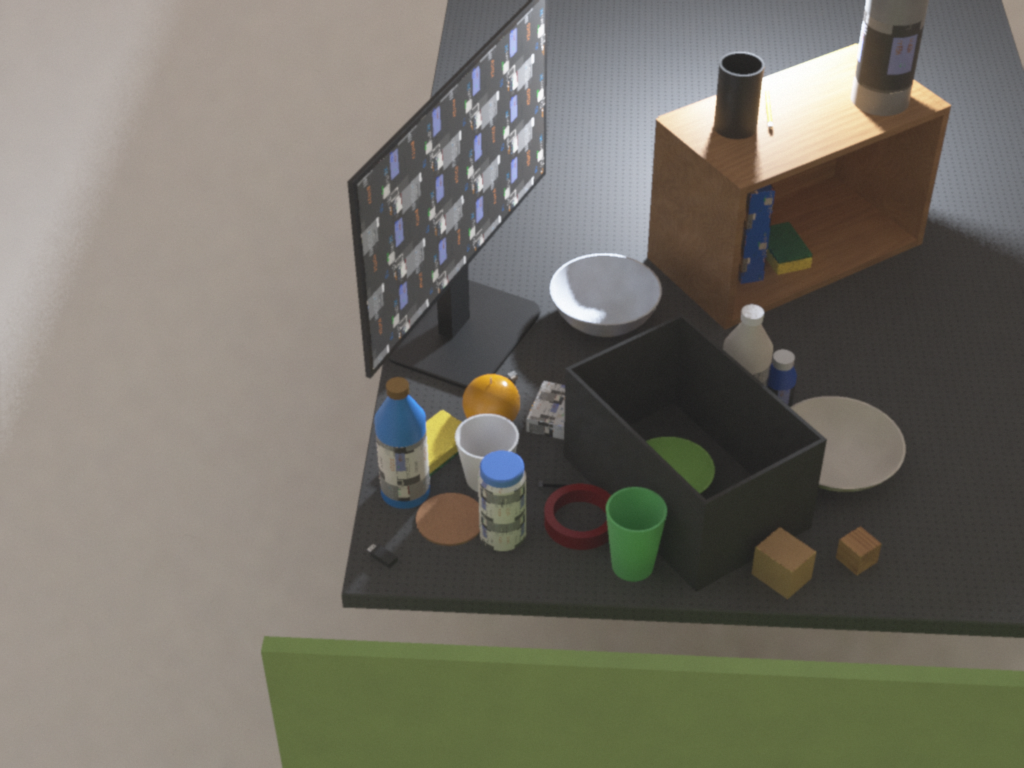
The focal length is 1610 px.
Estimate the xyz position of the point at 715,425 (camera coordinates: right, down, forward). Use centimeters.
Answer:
(28.9, 5.9, 228.2)

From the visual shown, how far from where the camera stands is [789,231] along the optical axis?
259.2 centimetres

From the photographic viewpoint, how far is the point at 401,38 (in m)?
4.405

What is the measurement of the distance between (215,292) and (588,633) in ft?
4.132

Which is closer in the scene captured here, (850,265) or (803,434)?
(803,434)

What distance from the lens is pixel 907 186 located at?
102.01 inches

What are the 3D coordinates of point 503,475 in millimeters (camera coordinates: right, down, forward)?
(-11, 118, 2067)

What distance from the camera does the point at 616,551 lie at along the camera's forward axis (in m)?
2.084

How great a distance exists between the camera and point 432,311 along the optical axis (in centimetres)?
250.2

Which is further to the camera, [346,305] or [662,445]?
[346,305]

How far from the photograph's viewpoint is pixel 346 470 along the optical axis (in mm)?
3213

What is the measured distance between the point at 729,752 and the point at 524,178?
3.506 ft

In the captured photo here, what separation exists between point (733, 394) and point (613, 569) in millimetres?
298

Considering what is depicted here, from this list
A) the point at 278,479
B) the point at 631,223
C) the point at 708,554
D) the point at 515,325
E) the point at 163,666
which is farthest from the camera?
the point at 278,479

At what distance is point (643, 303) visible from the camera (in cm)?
249.7

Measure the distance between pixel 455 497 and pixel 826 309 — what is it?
2.284 feet

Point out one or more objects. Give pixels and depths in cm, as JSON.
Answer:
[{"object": "monitor", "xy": [452, 212], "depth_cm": 228.2}, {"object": "cube", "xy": [858, 550], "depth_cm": 210.2}]

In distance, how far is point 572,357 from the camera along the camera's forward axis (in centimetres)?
243.7
